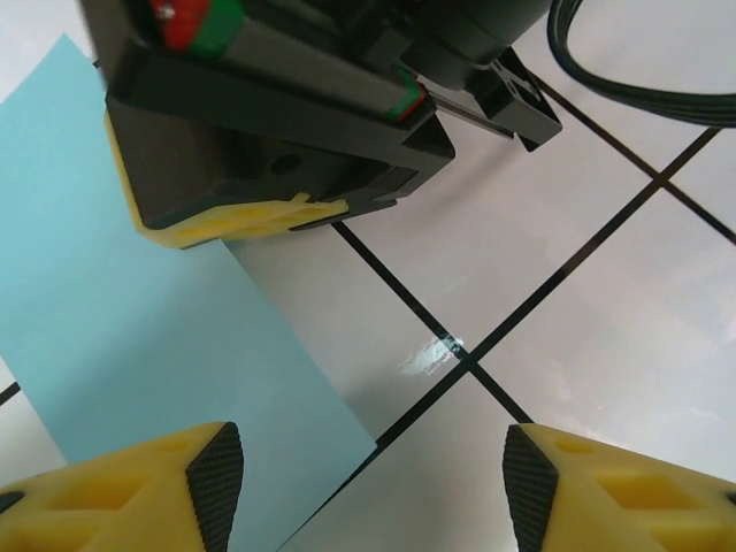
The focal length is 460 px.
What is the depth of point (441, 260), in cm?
16.5
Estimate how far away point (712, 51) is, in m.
0.183
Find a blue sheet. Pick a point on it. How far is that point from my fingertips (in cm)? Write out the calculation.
Where the fingertips would meet: at (372, 444), depth: about 9.4 cm
Blue sheet: at (133, 339), depth: about 16.4 cm
Ahead = object depth - fingertip depth = 16.4 - 9.4 = 7.0 cm
Right of the fingertips: about -8.6 cm
Down from the fingertips: about -1.2 cm
Straight-line distance = sqrt(ahead^2 + right^2 + down^2) = sqrt(7.0^2 + (-8.6)^2 + (-1.2)^2) = 11.2 cm
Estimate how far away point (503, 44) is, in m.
0.078
